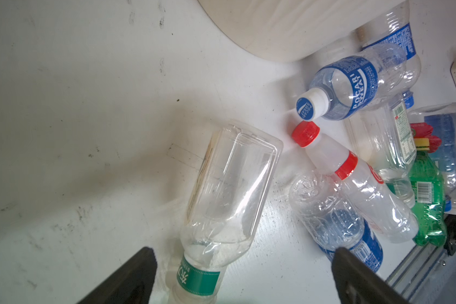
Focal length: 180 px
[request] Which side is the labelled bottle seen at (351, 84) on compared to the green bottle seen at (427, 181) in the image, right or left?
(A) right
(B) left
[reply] B
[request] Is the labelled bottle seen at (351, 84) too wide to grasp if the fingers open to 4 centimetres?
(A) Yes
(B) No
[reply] A
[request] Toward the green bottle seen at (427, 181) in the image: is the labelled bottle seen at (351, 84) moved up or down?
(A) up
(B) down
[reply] B
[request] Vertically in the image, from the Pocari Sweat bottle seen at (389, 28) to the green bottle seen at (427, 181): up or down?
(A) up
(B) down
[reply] B
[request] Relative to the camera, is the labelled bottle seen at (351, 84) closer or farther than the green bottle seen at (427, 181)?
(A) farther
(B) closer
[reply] B
